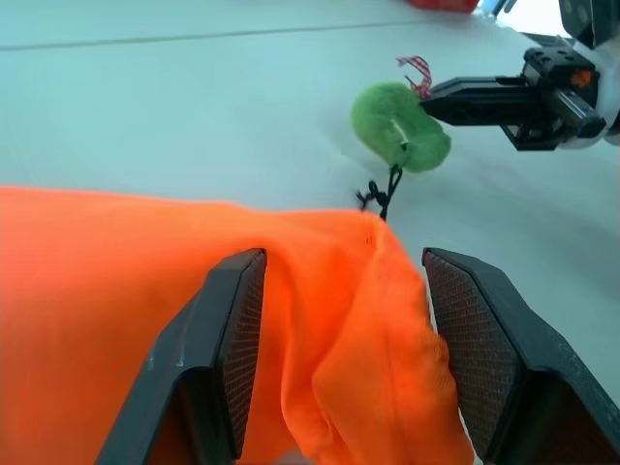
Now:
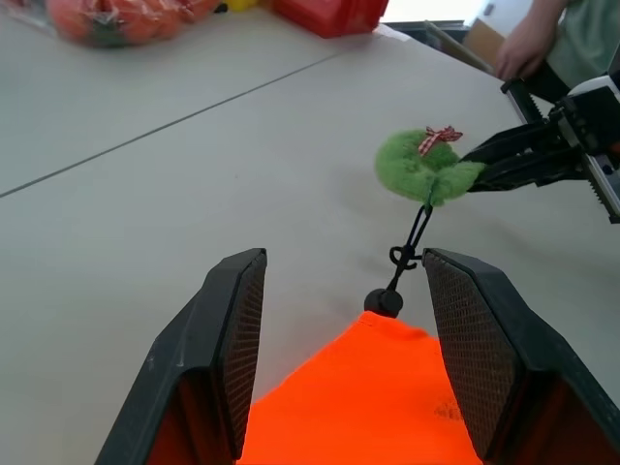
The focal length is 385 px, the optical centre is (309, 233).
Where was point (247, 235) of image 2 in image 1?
[282, 106]
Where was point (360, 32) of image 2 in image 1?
[456, 10]
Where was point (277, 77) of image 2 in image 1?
[357, 24]
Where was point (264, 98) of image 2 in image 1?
[339, 34]
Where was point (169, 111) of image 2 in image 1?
[255, 23]
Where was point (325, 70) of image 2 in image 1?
[406, 29]
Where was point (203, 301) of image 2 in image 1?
on the gripper
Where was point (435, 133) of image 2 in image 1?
moved
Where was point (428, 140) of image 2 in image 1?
moved
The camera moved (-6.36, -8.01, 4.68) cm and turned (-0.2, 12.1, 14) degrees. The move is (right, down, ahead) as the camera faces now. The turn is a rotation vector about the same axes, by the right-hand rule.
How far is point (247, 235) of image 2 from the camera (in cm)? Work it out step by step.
In image 1: (282, 106)
Lens distortion: small
With the camera's turn undone = (282, 106) rotated by (0.2, -12.1, -14) degrees = (166, 120)
Disparity in y = 120 - 235 = -115 px
Pixels from centre = 120 - 233 = -113 px
Depth = (focal length * move down - pixels from centre * move ahead) / disparity = (385 * (-8.01) - (-113) * 4.68) / (-115) = (-3083.85 - (-528.84)) / (-115) = -2555.01 / (-115) = 22.2 cm
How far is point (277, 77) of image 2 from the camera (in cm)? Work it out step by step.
In image 1: (357, 24)
Lens distortion: small
With the camera's turn undone = (357, 24) rotated by (0.2, -12.1, -14) degrees = (223, 25)
Disparity in x = 223 - 277 = -54 px
Pixels from centre = 223 - 309 = -86 px
Depth = (focal length * move right - pixels from centre * move ahead) / disparity = (385 * (-6.36) - (-86) * 4.68) / (-54) = (-2448.6 - (-402.48)) / (-54) = -2046.12 / (-54) = 37.9 cm
